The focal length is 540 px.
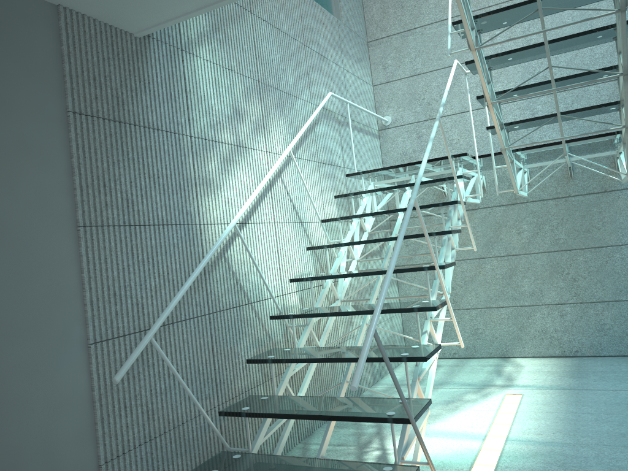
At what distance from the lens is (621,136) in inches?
129

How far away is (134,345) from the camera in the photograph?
2.01m

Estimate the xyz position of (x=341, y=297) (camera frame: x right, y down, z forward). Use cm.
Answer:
(16, 47, 317)

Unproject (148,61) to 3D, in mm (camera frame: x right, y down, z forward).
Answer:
(-697, -651, 2284)

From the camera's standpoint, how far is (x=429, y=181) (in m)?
3.26

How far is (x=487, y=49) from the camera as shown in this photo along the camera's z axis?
4.41 m

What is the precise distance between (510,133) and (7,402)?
3.88 meters

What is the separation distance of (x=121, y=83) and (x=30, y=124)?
46 centimetres

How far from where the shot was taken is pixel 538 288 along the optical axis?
167 inches

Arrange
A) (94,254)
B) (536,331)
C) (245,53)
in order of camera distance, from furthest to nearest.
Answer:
(536,331) > (245,53) > (94,254)

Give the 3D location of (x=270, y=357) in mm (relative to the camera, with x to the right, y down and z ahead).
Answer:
(-193, 628, 2427)

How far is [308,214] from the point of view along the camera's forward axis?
3.42m

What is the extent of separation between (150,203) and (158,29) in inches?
27.8

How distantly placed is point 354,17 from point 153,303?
339cm

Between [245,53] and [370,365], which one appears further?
[370,365]

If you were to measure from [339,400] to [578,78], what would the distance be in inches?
83.2

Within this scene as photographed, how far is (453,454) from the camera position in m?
2.58

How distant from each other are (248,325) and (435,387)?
1690mm

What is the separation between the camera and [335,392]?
3.43 meters

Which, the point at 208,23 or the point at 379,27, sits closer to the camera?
the point at 208,23

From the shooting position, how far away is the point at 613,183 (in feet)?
13.1

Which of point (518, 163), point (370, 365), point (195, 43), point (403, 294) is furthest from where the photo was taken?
point (403, 294)

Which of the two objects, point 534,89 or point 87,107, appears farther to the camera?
point 534,89
